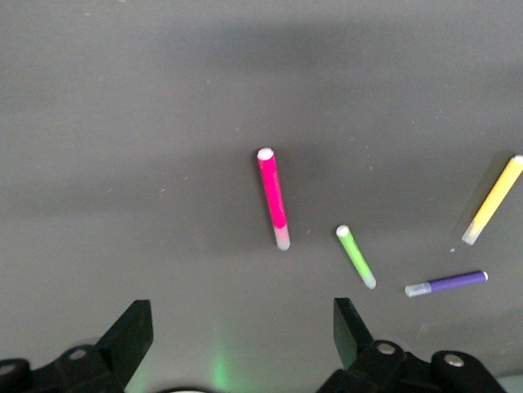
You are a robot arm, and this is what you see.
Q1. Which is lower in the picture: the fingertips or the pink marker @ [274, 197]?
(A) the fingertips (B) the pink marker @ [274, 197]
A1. A

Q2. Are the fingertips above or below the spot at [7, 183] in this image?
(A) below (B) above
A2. A

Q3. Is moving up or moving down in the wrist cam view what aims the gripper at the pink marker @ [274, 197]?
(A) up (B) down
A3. A

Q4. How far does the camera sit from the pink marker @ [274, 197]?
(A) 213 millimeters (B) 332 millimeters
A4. B

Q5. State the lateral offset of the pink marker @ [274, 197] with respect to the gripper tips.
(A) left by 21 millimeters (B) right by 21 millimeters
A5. B

